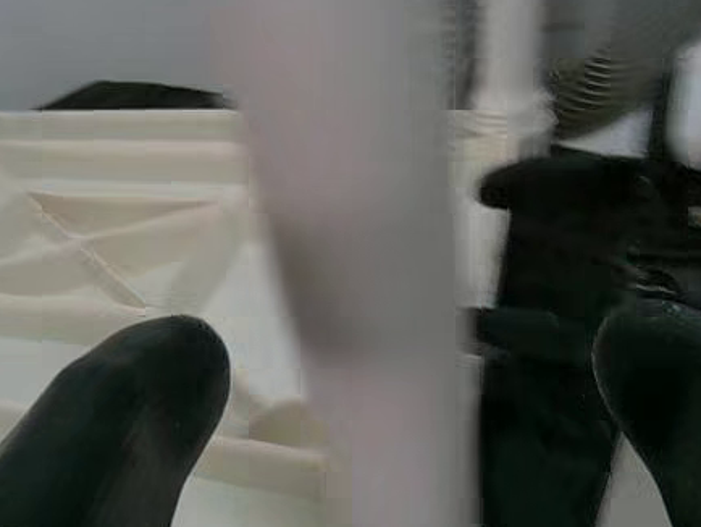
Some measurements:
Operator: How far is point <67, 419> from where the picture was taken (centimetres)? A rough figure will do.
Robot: It's 7 centimetres away.
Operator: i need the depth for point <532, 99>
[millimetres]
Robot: It's about 436 millimetres away.
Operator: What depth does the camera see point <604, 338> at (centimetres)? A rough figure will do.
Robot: About 10 centimetres from the camera.
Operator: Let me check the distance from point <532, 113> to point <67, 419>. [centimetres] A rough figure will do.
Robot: The distance is about 41 centimetres.
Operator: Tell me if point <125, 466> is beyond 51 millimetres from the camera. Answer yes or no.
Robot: yes
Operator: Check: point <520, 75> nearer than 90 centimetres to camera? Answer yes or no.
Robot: yes
